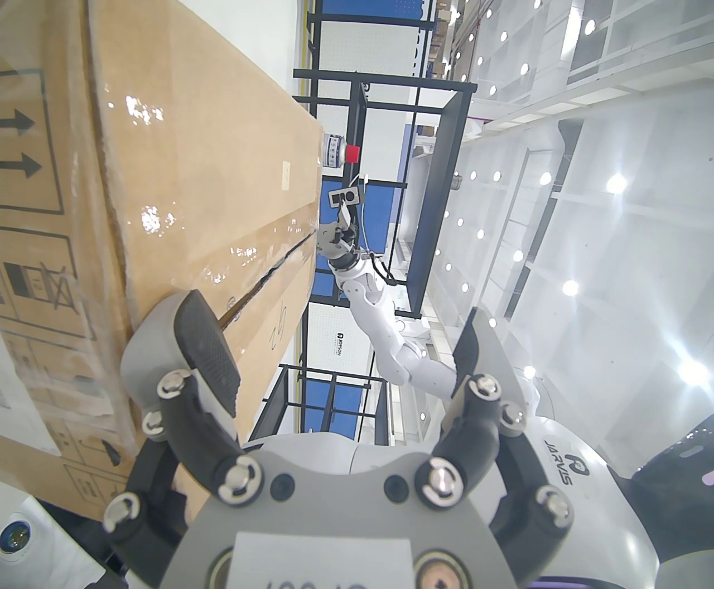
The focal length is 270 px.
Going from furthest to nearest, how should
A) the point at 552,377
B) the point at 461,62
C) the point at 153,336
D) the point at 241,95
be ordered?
1. the point at 461,62
2. the point at 552,377
3. the point at 241,95
4. the point at 153,336

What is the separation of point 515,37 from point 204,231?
695.9 centimetres

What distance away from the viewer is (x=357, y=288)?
57.2 centimetres

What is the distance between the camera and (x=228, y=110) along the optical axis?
10.7 centimetres

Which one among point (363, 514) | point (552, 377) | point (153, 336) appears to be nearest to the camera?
point (363, 514)

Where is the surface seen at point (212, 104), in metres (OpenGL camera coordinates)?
(-0.047, 0.072, -0.094)

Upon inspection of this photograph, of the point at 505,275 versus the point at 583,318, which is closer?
the point at 583,318

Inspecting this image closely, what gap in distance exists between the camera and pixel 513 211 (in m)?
4.990

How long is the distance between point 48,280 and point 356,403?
148.46 inches

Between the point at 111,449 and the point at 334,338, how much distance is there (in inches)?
143.23

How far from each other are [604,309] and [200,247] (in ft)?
16.678

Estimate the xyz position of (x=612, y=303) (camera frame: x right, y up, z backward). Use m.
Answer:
(3.747, -0.053, -3.473)

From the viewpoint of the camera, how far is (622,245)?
3.331 meters

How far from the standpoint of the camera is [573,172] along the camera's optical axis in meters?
3.933

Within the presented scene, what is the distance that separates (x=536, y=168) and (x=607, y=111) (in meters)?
1.227

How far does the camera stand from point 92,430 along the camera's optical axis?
9.9 centimetres

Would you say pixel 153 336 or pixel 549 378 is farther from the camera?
pixel 549 378

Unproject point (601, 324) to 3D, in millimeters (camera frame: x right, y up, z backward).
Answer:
(3718, -358, -3618)

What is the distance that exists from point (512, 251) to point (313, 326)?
409.6cm

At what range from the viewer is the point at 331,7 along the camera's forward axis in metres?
2.243

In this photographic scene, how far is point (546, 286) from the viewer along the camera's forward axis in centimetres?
440.1

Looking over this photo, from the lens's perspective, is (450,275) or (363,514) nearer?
(363,514)

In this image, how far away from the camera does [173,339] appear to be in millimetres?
74
